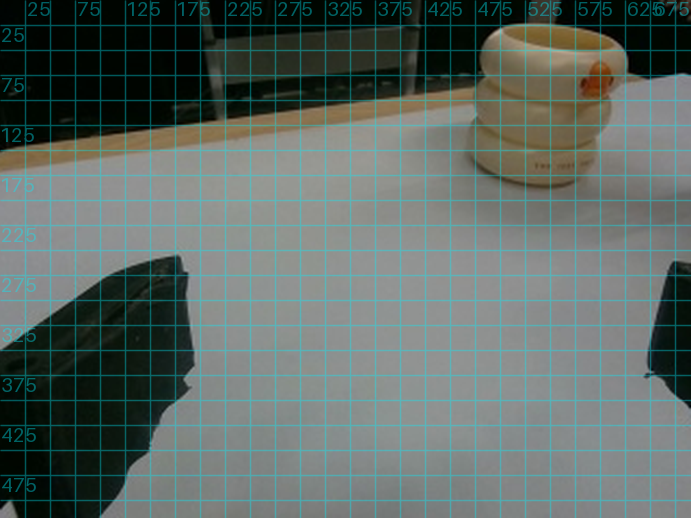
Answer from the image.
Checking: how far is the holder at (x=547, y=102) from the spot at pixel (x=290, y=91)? around 78.3 inches
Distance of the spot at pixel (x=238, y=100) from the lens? around 82.3 inches
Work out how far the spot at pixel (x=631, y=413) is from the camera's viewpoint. around 7.7 inches
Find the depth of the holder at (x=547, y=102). around 12.4 inches
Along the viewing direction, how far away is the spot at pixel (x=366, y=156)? around 15.4 inches
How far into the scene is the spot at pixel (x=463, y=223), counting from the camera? around 12.4 inches
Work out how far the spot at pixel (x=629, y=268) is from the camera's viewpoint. around 10.9 inches
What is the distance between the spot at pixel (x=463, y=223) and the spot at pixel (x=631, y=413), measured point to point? around 6.2 inches
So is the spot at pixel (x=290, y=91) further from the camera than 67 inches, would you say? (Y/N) Y
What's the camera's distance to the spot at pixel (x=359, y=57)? around 69.8 inches
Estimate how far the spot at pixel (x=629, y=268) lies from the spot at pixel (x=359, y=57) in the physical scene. around 66.4 inches
